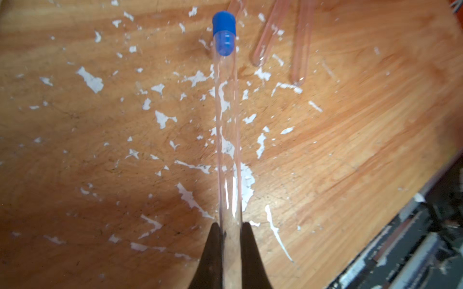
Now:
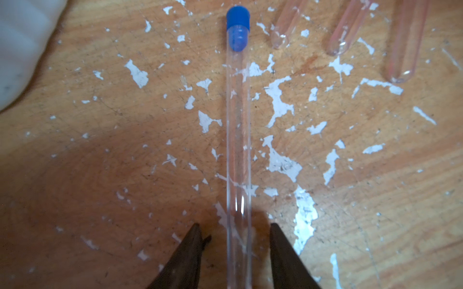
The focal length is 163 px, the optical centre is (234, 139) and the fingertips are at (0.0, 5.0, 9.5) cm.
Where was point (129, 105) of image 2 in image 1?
[86, 109]
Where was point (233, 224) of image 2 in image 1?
[192, 197]
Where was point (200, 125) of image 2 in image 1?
[157, 122]
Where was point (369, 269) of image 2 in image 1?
[289, 210]
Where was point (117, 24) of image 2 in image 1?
[63, 33]
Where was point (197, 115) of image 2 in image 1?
[154, 114]
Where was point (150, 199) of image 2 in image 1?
[116, 189]
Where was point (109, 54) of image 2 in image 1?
[57, 61]
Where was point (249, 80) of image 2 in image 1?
[196, 85]
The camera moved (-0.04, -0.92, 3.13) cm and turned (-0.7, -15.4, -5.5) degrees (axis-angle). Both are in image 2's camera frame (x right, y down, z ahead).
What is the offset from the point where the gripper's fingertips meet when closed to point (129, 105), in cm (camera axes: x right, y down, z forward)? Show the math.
Same point in image 1: (86, 109)
Lens distortion: small
Corrected for the turn = (86, 109) rotated by (0.7, 15.4, 5.5) degrees = (154, 102)
Disparity in x = 154 − 129 = 25 px
Pixels from centre = 154 − 234 = -80 px
Depth = (focal length × move right − pixels from centre × move ahead) / disparity = (163 × (-0.04) − (-80) × 3.13) / 25 = (-6.52 − (-250.4)) / 25 = 243.88 / 25 = 9.8 cm
Right of the camera = (x − centre x) × depth / focal length = (129 − 234) × 9.8 / 163 = -6.3 cm
Down from the camera = (y − centre y) × depth / focal length = (105 − 139) × 9.8 / 163 = -2.0 cm
Offset = (right, down, depth) − fingertips = (-6.3, -2.0, 9.8) − (0.0, 5.0, 9.5) = (-6.3, -7.0, 0.3) cm
Would closing now pinch that exact spot? no
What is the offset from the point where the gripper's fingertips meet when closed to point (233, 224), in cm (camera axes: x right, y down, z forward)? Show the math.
Same point in image 1: (192, 197)
Lens distortion: small
Corrected for the turn = (192, 197) rotated by (0.7, 15.4, 5.5) degrees = (232, 191)
Disparity in y = 191 − 224 = -33 px
Pixels from centre = 191 − 139 = 52 px
Depth = (focal length × move down − pixels from centre × move ahead) / disparity = (163 × (-0.92) − 52 × 3.13) / (-33) = (-149.96 − 162.76) / (-33) = -312.72 / (-33) = 9.5 cm
Right of the camera ≈ -0.1 cm
Down from the camera ≈ 4.6 cm
Offset = (right, down, depth) − fingertips = (-0.1, 4.6, 9.5) − (0.0, 5.0, 9.5) = (-0.1, -0.4, 0.0) cm
Would closing now pinch that exact spot? yes
